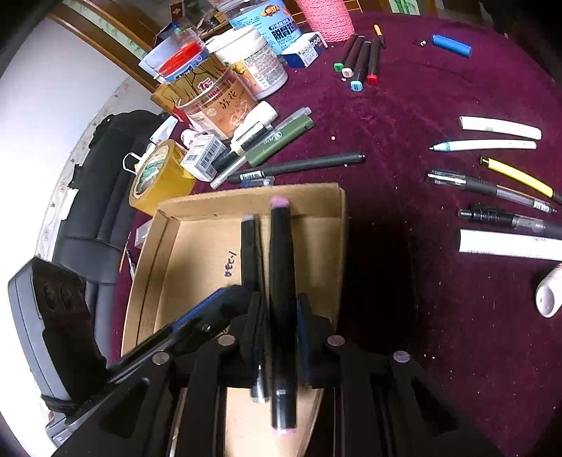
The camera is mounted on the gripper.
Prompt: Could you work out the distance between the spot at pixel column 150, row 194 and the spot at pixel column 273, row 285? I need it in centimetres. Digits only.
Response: 20.8

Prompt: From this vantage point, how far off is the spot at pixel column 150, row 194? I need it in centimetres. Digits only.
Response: 23.1

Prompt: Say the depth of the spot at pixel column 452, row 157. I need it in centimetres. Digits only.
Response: 12.5

